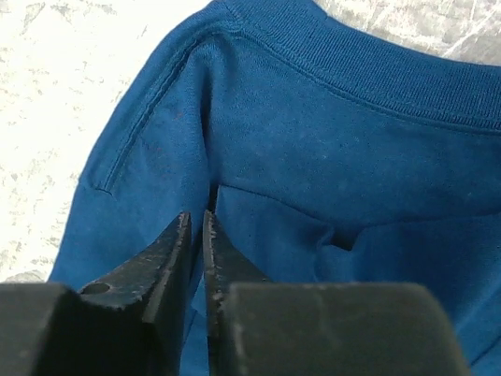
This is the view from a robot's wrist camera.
How far would my fingertips travel in a straight line to get to the blue cloth at [344, 147]? (Unit: millimetres)
=> 71
